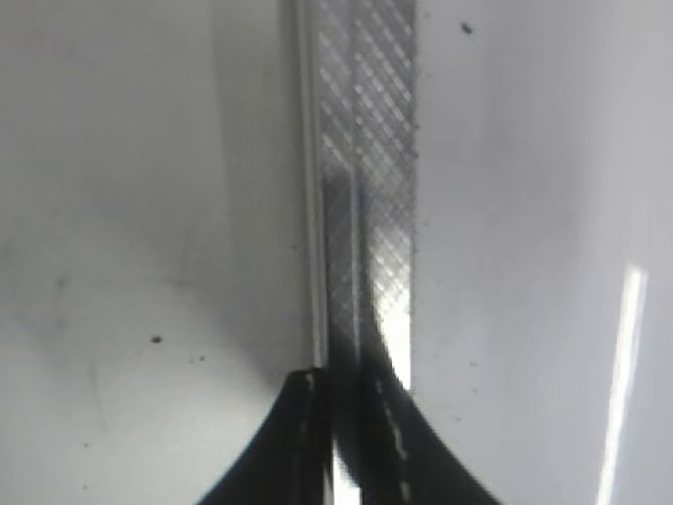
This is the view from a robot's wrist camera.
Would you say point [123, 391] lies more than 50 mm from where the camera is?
Yes.
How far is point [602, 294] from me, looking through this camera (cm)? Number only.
12.8
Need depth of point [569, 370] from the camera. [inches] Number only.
5.2
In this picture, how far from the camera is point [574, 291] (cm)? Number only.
12.7
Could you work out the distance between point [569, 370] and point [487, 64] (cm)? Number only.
6.2
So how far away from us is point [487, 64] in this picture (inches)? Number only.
4.4
